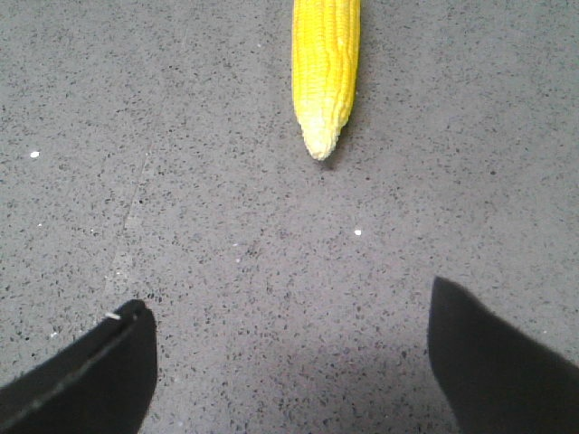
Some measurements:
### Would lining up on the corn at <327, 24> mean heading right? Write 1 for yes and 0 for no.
1

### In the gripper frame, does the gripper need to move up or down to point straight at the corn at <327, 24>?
up

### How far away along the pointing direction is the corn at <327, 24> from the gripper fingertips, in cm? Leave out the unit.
24

